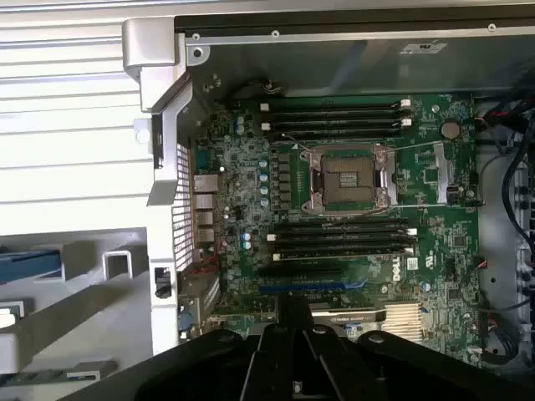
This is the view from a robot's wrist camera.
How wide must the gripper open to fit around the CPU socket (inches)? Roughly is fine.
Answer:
3 inches
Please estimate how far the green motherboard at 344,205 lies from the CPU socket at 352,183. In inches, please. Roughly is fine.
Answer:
1 inch
